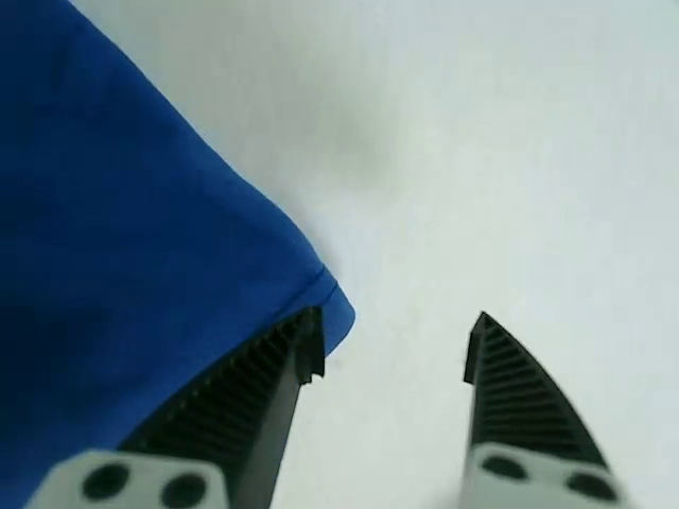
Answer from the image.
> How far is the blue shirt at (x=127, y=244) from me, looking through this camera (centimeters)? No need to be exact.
~15 cm
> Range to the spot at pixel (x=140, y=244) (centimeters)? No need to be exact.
~15 cm
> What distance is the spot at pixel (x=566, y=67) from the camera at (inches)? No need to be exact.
~8 in
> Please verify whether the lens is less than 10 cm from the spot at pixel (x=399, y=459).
no
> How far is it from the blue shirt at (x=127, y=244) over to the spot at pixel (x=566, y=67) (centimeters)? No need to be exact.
~18 cm
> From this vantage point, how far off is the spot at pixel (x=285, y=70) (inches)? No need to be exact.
~6 in
